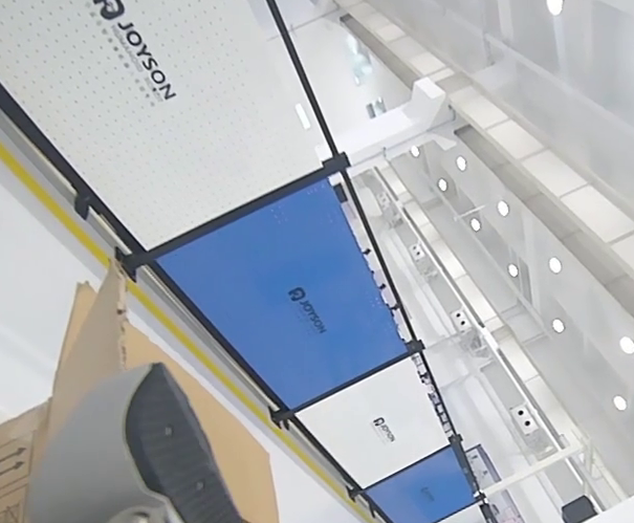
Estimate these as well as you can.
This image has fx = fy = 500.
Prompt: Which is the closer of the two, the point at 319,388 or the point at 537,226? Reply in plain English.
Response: It's the point at 319,388.

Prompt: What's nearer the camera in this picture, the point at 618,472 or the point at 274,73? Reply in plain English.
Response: Going with the point at 274,73.

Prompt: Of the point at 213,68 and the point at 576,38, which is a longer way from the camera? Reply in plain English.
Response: The farther one is the point at 576,38.

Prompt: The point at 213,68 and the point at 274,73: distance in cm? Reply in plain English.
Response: I'd say 24 cm.

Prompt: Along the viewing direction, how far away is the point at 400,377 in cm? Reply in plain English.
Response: Estimated at 357 cm.

